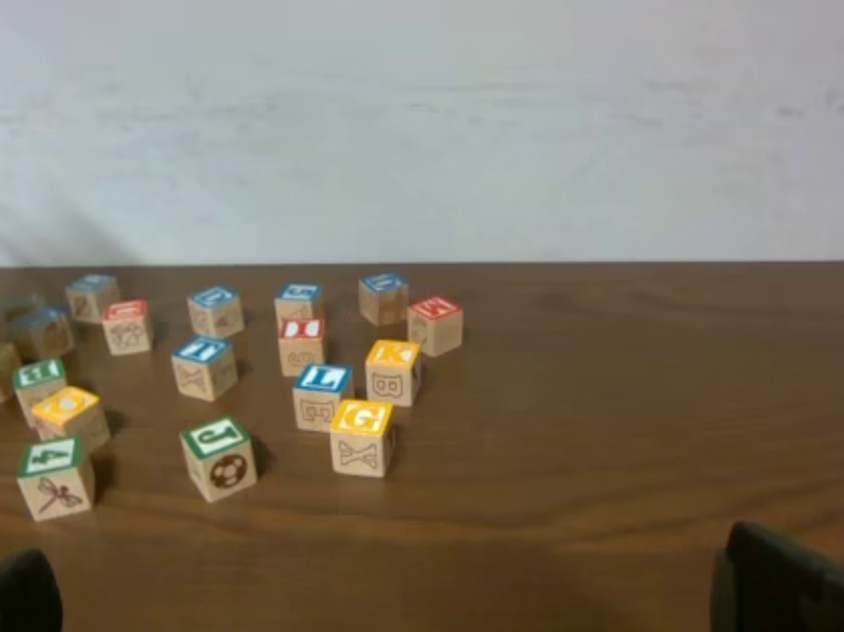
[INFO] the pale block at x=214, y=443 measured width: 3.6 cm
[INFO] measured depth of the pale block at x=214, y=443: 34.5 cm
